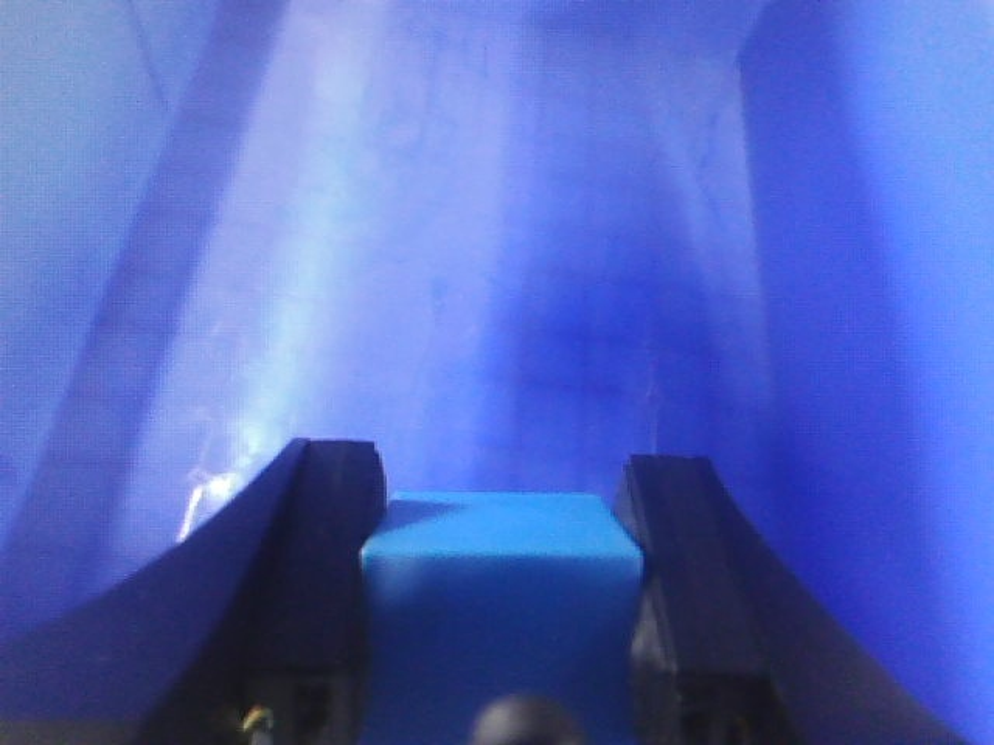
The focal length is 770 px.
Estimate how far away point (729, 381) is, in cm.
36.5
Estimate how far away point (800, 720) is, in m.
0.06
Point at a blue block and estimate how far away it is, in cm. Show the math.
Pixel: (502, 593)
Endpoints: (368, 618), (633, 620)
Size in the image = sqrt((633 - 368)**2 + (620 - 618)**2) = 265 px
Real size ~ 3.1 cm
Depth = focal length * real size / size in the image = 770 * 3.1 / 265 = 9.0 cm
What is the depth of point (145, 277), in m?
0.34
